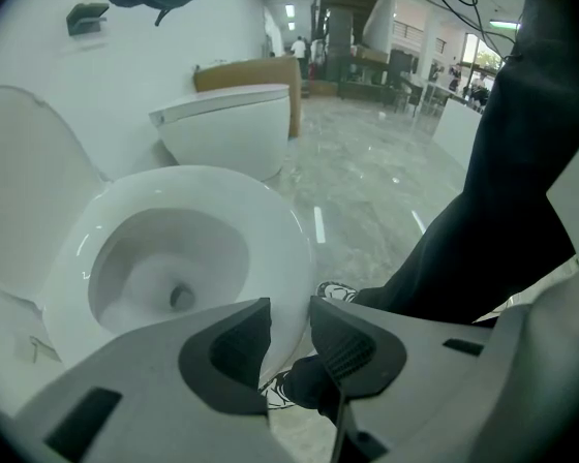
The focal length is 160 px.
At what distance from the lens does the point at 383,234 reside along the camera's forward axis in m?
0.65

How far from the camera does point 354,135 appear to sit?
1272mm

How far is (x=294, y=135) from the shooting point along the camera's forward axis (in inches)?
49.00

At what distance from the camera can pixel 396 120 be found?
1.77 meters

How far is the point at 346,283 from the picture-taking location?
53.7 centimetres

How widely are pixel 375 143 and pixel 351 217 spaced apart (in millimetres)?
1021

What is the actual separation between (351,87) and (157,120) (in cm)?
372.0

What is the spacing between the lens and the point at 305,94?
2458 mm

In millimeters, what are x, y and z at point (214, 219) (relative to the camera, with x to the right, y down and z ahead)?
(-103, -16, 202)

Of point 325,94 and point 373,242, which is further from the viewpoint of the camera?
point 325,94

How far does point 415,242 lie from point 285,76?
4.363 feet

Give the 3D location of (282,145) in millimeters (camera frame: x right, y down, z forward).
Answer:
(-35, -461, 763)

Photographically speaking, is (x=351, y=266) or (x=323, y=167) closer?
(x=351, y=266)

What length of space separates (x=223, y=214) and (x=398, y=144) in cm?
175.1

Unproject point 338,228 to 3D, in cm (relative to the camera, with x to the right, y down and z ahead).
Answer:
(21.7, -1.0, 67.4)

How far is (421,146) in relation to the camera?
4.077 feet

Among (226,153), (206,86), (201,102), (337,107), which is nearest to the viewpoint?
(201,102)

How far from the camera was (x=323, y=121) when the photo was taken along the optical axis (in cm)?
151.1

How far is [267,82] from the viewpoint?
85.7 centimetres

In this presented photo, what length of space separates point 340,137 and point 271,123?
0.90 metres

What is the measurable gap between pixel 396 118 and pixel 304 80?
2.14 metres

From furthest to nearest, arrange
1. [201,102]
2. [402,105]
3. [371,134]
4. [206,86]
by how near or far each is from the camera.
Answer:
[402,105] > [371,134] > [206,86] > [201,102]

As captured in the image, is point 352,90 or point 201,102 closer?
point 201,102
